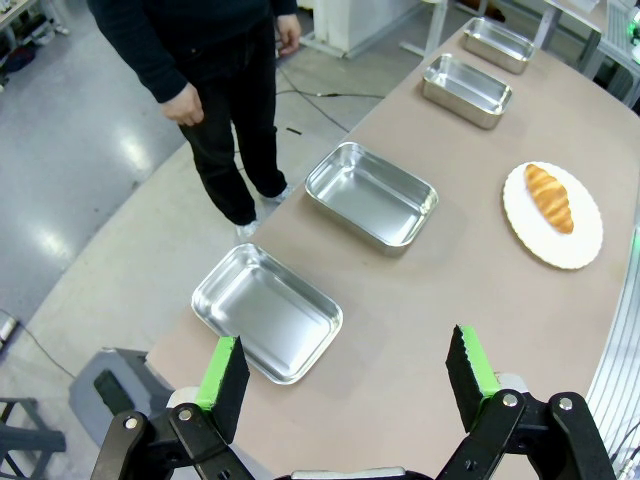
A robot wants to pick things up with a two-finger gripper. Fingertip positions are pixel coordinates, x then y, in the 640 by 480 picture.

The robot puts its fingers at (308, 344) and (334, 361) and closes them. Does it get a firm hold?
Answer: Yes

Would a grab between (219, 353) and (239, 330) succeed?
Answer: Yes

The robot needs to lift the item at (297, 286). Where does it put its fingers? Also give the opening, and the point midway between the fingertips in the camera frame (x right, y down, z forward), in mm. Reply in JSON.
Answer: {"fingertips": [[266, 286], [292, 257]], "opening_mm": 56, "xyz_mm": [-58, 38, 514]}

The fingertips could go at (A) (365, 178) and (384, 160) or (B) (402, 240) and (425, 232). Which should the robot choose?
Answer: A

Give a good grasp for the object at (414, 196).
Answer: [[414, 211], [436, 224]]

